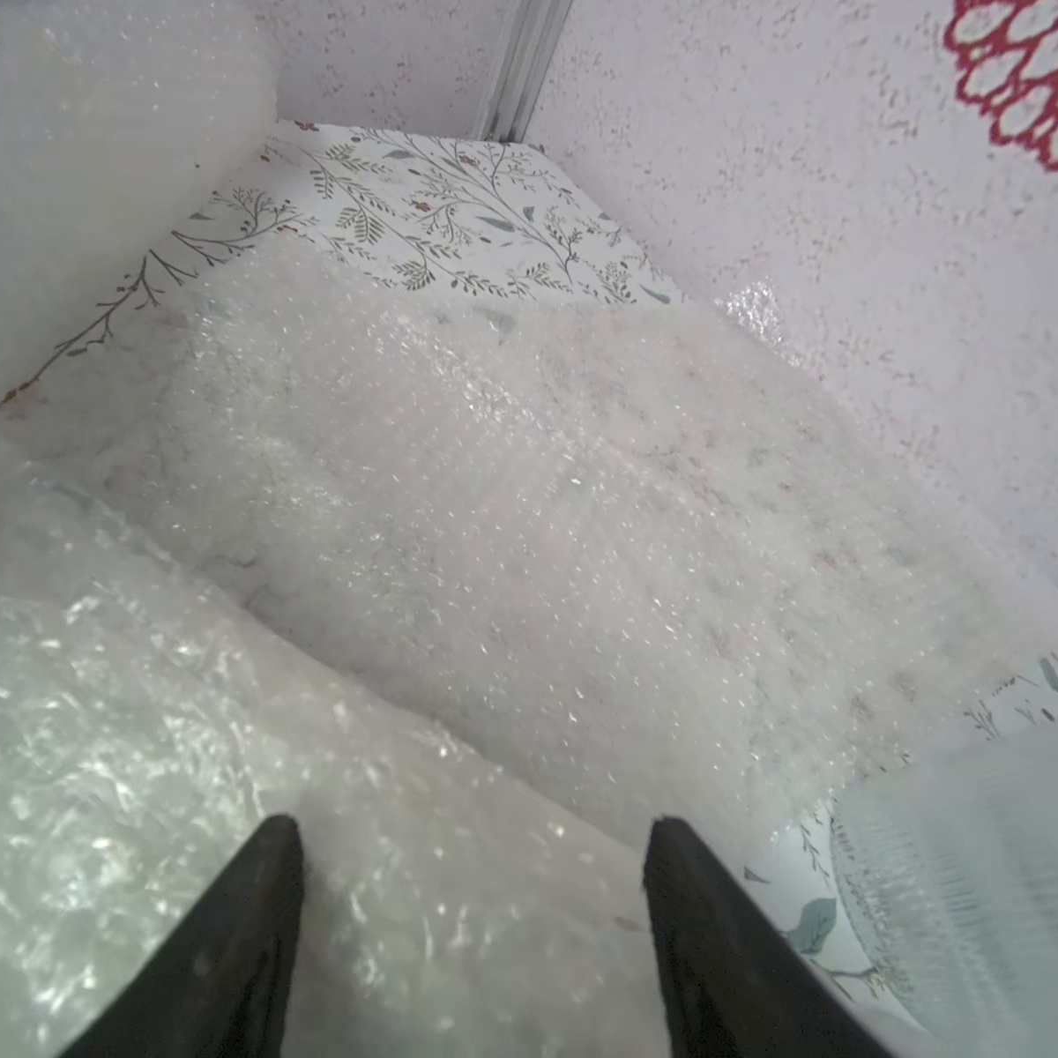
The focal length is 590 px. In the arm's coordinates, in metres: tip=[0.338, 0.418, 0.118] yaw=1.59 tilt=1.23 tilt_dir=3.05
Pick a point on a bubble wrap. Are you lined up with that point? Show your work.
Bubble wrap: at (556, 516)
Spot straight below the gripper: (374, 961)
Gap right in the image ≈ 0.067 m
Gap up in the image ≈ 0.170 m
Image right, in the arm's axes = (cos(yaw), sin(yaw)) = (cos(1.59), sin(1.59)) = (-0.019, 1.000)
Image up, in the arm's axes = (-sin(yaw), cos(yaw)) = (-1.000, -0.019)
Move = gap right * image right + gap up * image up = 0.067 * (-0.019, 1.000) + 0.170 * (-1.000, -0.019) = (-0.171, 0.064) m
New position = tip + move = (0.338, 0.418) + (-0.171, 0.064) = (0.167, 0.482) m
Distance to move = sqrt((-0.171)^2 + 0.064^2) = 0.183 m
Lined up (within 0.02 m)? 0.183 >= 0.02, so no
